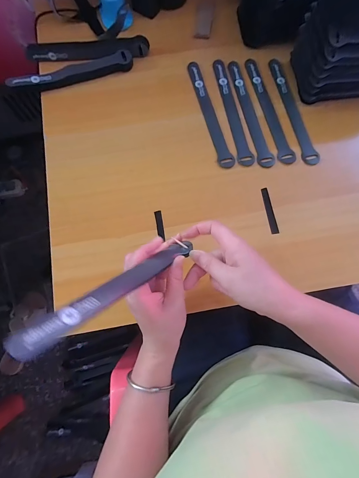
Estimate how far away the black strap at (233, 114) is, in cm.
42.7
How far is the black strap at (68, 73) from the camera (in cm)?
44.1
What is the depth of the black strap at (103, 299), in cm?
24.0
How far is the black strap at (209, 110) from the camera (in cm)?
42.6
